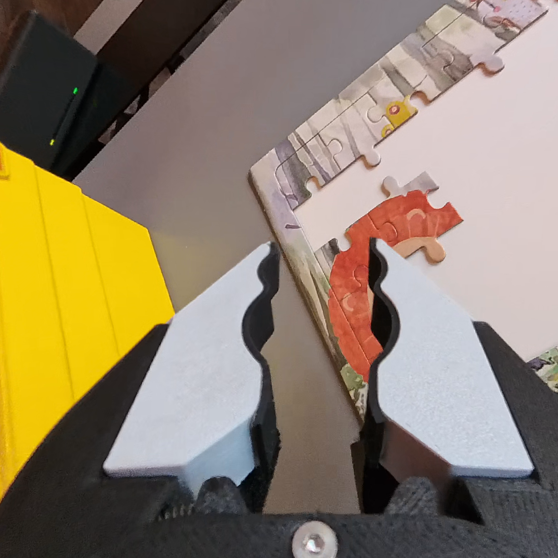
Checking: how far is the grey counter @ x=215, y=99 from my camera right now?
27.5 cm
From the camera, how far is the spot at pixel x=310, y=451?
17.5 cm
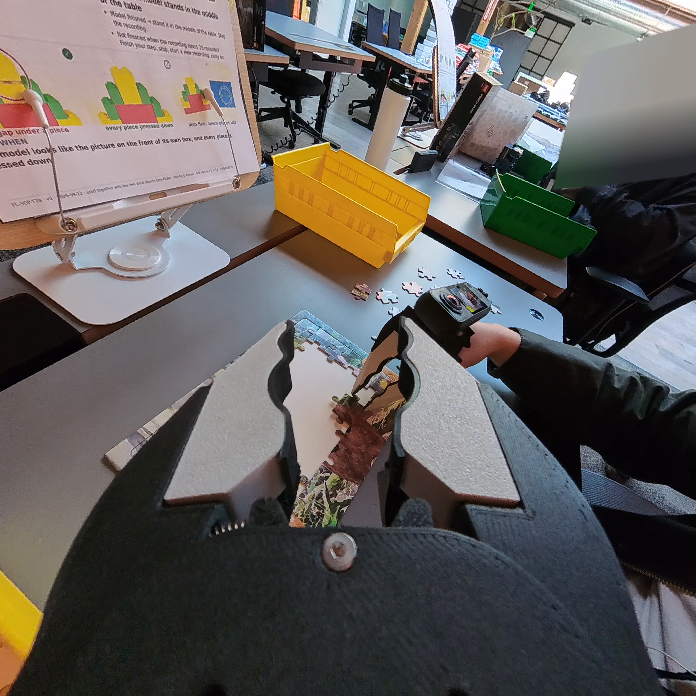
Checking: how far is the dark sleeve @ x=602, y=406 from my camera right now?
38.0 cm
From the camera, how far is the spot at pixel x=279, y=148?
261.5 cm
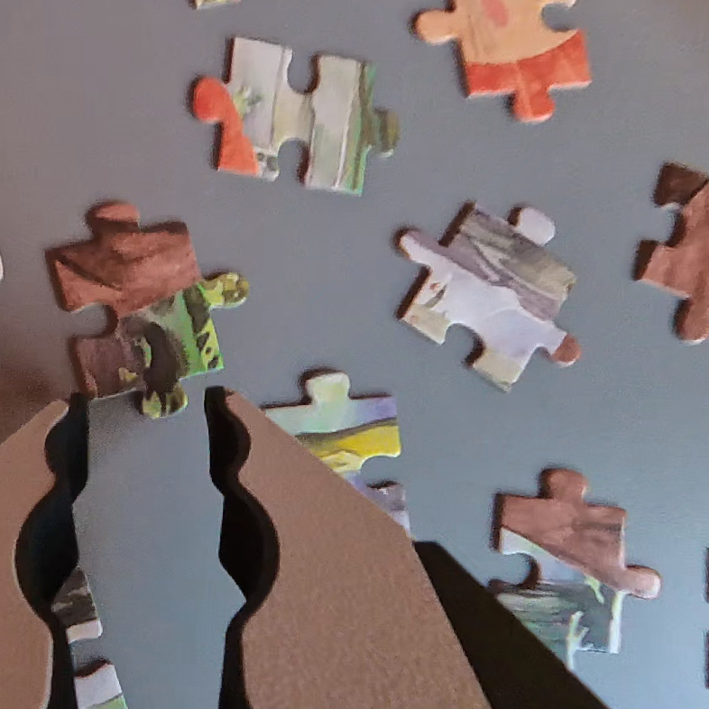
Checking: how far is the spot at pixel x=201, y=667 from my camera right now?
14.9 cm
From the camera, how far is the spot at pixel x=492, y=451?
18.4 cm
